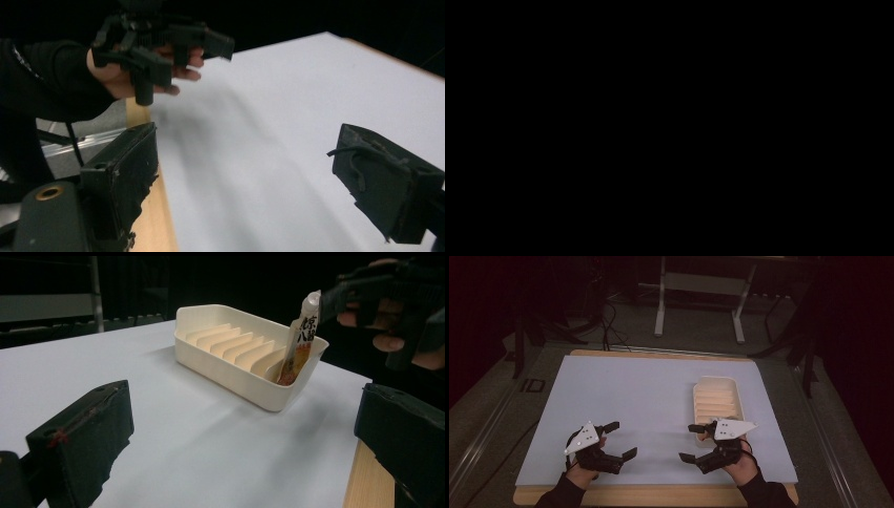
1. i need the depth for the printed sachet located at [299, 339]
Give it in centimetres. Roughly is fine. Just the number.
29
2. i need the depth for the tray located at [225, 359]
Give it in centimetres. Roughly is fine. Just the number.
34
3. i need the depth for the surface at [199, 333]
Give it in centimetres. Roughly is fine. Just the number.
39
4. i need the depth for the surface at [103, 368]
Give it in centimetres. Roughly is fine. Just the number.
36
